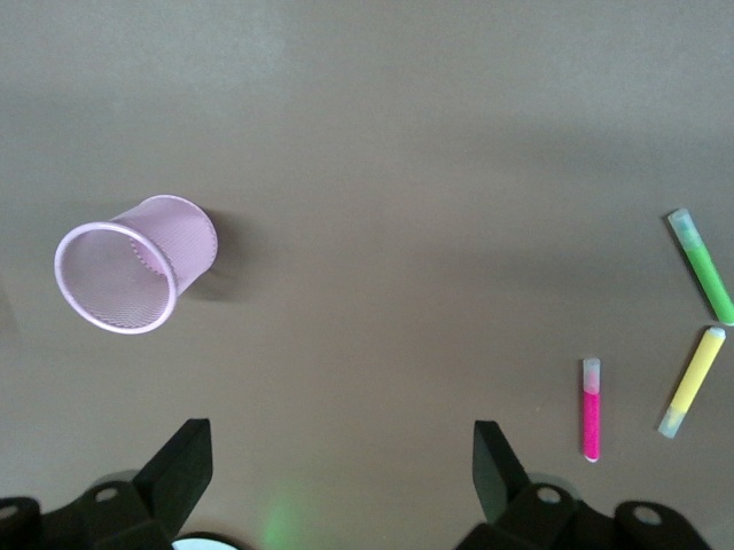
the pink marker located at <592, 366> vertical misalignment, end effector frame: Down: 5 centimeters.
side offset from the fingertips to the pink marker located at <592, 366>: Right: 23 centimeters.
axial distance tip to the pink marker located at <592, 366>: 28 centimeters.
